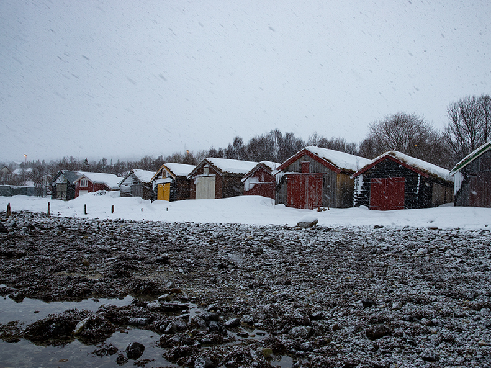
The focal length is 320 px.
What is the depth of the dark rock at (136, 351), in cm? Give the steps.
Endpoints: (125, 350), (144, 350)
Actual span ≈ 16.9 cm
Span in pixels = 144 − 125 = 19 px
Distance = focal length × actual span / span in pixels = 320 × 16.9 / 19 = 284.6 cm
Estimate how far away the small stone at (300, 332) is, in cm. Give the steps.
Endpoints: (288, 331), (311, 333)
Actual span ≈ 23.7 cm
Span in pixels = √((311 − 288)² + (333 − 331)²) = 23 px
Distance = focal length × actual span / span in pixels = 320 × 23.7 / 23 = 329.7 cm
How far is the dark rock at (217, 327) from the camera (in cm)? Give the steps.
Endpoints: (207, 323), (226, 330)
Actual span ≈ 20.8 cm
Span in pixels = √((226 − 207)² + (330 − 323)²) = 20 px
Distance = focal length × actual span / span in pixels = 320 × 20.8 / 20 = 332.8 cm
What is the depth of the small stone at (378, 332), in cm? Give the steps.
Endpoints: (366, 336), (391, 328)
Actual span ≈ 26.1 cm
Span in pixels = √((391 − 366)² + (336 − 328)²) = 26 px
Distance = focal length × actual span / span in pixels = 320 × 26.1 / 26 = 321.2 cm
